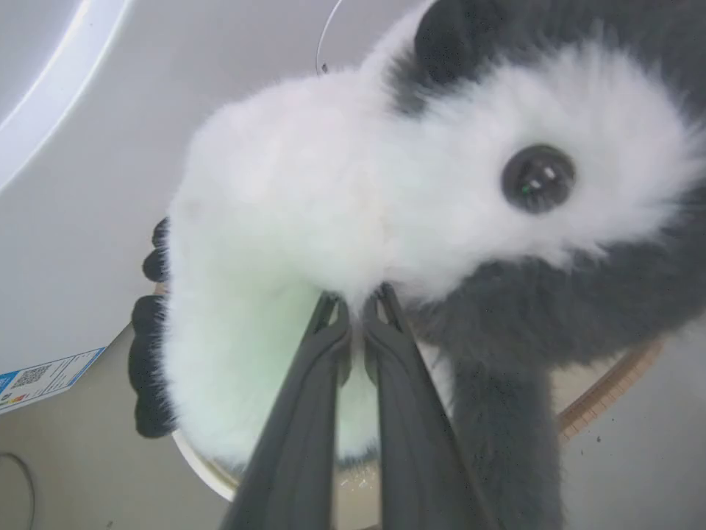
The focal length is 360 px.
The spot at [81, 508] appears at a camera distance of 45 cm.
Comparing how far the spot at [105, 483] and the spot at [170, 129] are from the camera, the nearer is the spot at [170, 129].
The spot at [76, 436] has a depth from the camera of 46 cm.
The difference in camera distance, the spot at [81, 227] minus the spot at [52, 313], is -5 cm.
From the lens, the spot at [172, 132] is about 23 cm away.
